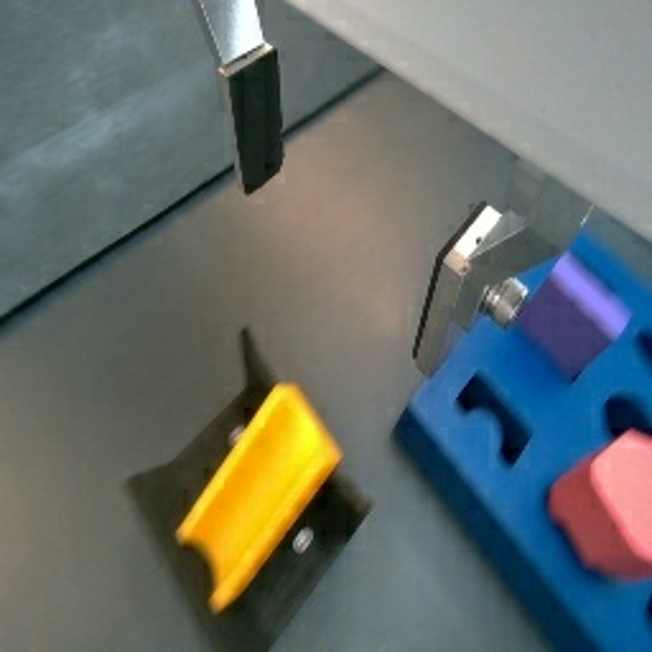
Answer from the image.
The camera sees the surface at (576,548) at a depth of 0.256m.
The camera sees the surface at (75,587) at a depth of 0.265m.
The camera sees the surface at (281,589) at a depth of 0.270m.
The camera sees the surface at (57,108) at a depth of 0.337m.
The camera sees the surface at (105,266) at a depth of 0.365m.
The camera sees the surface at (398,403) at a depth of 0.339m.
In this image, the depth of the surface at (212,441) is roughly 0.305m.
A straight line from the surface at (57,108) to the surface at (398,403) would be 0.348m long.
